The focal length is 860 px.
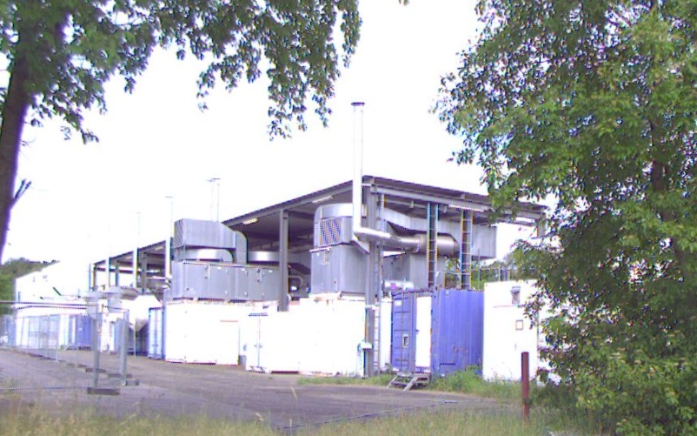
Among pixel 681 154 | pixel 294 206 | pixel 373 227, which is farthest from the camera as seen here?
pixel 294 206

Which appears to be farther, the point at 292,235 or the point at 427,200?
the point at 292,235

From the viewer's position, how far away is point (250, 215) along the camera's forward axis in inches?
1608

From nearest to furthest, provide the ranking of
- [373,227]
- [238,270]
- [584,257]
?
[584,257] → [373,227] → [238,270]

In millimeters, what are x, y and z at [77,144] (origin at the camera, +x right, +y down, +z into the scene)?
(-2319, -582, 7599)

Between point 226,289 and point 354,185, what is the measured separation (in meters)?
13.2

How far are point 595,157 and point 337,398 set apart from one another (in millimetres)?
12442

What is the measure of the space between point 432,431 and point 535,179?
10.9ft

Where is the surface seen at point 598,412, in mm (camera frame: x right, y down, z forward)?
(2605, 1931, 8643)

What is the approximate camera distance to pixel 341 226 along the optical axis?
102 ft

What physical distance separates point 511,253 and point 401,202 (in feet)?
68.9

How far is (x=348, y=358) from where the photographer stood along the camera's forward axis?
30740 mm

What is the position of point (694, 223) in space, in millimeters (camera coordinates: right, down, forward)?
(2907, 40, 7116)

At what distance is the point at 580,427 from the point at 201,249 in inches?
1347

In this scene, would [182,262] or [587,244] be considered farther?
[182,262]

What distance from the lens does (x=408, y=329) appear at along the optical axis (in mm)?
26071

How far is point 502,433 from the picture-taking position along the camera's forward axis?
30.4 feet

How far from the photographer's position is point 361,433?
30.7 feet

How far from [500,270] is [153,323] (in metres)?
21.8

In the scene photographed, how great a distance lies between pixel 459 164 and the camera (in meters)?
7.36

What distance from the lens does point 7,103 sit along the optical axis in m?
6.91

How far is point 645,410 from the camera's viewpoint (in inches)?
311

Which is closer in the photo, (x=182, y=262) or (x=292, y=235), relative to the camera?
(x=182, y=262)
